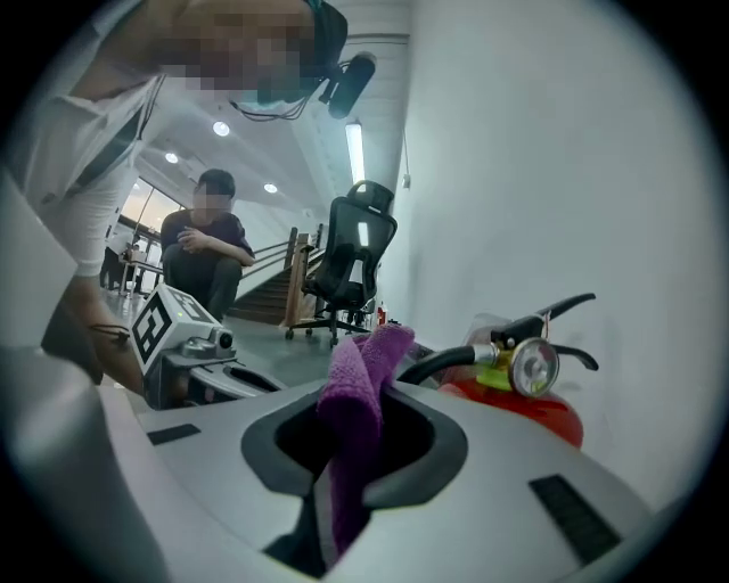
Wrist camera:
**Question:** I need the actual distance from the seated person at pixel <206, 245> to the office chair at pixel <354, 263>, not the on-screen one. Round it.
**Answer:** The distance is about 84 cm.

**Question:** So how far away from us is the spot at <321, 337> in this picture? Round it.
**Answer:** 131 cm or so.

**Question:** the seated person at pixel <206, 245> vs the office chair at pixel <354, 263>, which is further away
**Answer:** The office chair lies farther out.

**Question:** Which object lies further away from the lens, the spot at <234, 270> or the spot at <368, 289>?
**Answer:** The spot at <368, 289>, it's more distant.

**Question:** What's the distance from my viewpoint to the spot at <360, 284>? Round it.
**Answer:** I'd estimate 116 cm.

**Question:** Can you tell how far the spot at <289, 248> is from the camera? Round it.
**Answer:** 381 cm or so.

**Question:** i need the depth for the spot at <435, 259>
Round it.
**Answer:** Approximately 62 cm.

